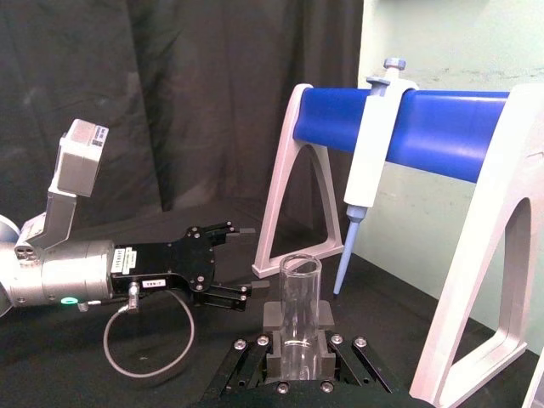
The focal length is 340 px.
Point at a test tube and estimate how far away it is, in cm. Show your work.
Pixel: (299, 268)
Edge pixels: (282, 317), (318, 317)
Apparent size = 318 - 282 = 36 px
True size ≈ 1.5 cm
Depth = focal length · true size / apparent size = 340 · 1.5 / 36 = 14.2 cm
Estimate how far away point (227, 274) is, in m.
0.513
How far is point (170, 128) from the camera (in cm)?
70.2
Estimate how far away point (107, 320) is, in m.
0.417
